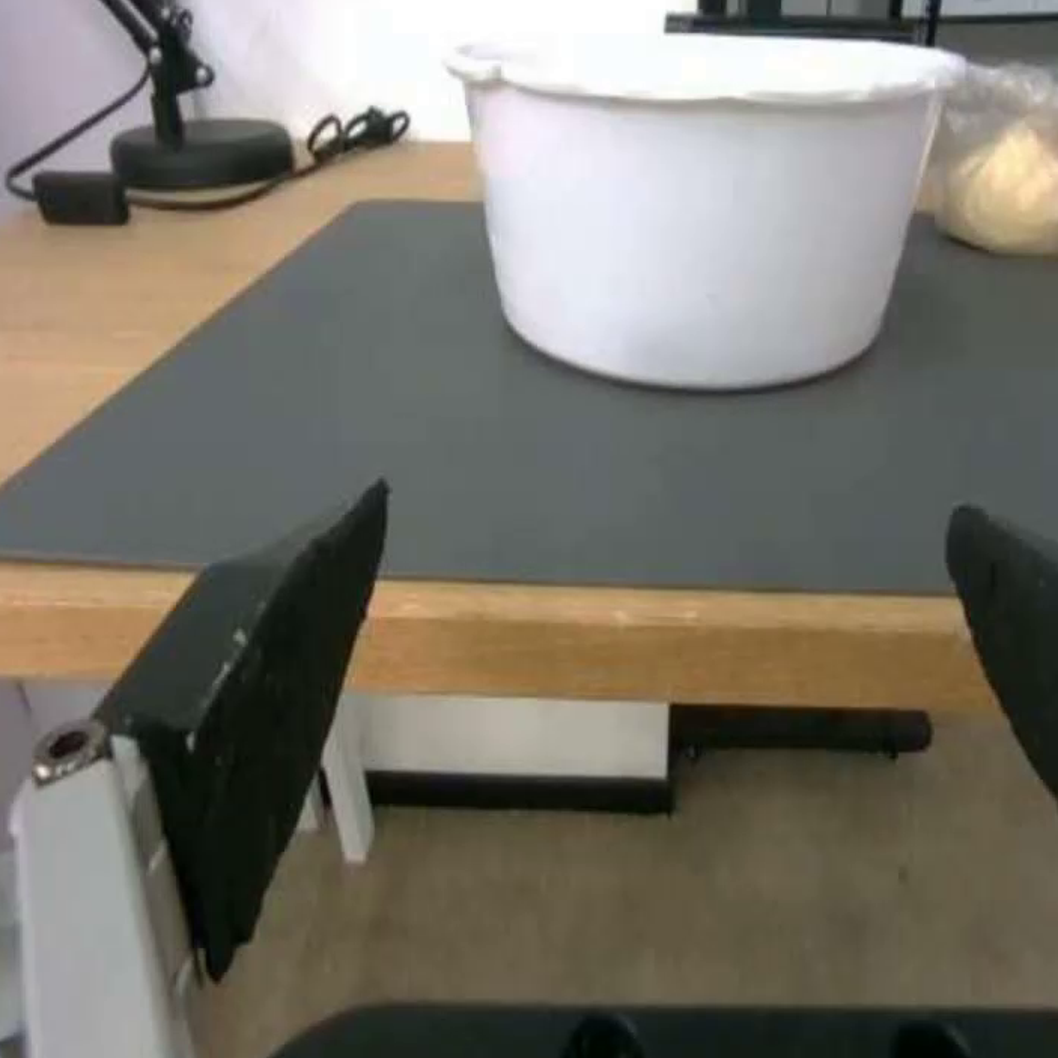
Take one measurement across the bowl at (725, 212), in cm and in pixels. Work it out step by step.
True size ≈ 17.6 cm
Edges: (483, 204), (909, 219)
Size in pixels = √((909 − 483)² + (219 − 204)²) = 426 px
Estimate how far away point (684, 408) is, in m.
0.287
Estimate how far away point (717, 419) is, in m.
0.281
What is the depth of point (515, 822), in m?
1.151
